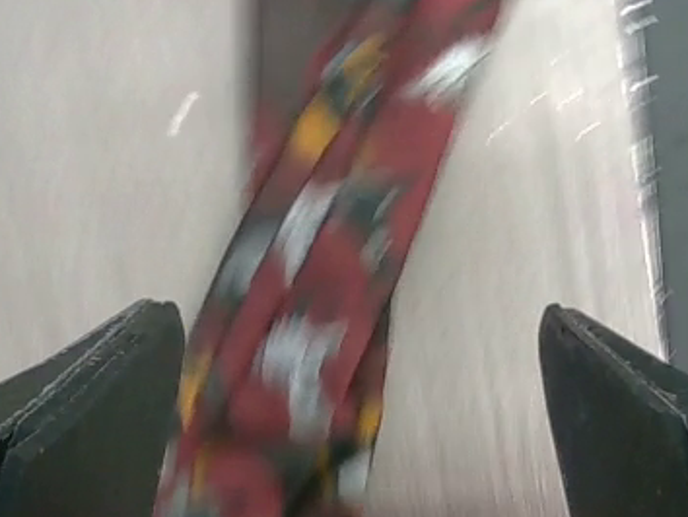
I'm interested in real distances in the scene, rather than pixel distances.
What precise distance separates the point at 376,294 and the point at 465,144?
0.244 feet

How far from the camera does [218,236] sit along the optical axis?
341 mm

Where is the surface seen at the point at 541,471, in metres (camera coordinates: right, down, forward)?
(0.088, 0.095, 0.340)

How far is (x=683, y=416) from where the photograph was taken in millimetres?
87

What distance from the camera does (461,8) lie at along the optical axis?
302 mm

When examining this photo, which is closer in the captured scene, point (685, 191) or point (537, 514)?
point (685, 191)

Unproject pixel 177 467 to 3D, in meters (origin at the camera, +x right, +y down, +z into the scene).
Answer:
(-0.072, 0.091, 0.338)

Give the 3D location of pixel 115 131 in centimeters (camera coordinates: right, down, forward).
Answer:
(-10.0, -5.6, 33.8)

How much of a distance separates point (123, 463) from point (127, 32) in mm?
255

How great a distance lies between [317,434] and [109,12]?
20.4cm

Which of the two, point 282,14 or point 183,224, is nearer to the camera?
point 282,14

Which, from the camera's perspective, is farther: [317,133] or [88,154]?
[88,154]

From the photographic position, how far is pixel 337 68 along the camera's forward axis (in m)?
0.316

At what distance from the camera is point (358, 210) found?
325 millimetres

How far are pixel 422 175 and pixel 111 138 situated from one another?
138 mm

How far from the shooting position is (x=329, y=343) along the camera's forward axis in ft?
1.101

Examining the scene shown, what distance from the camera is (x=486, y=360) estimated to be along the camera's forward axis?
334mm

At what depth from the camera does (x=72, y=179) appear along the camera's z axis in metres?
0.346

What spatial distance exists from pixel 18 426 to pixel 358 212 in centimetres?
24.4

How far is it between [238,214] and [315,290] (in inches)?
1.89

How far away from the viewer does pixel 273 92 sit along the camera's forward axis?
324 mm
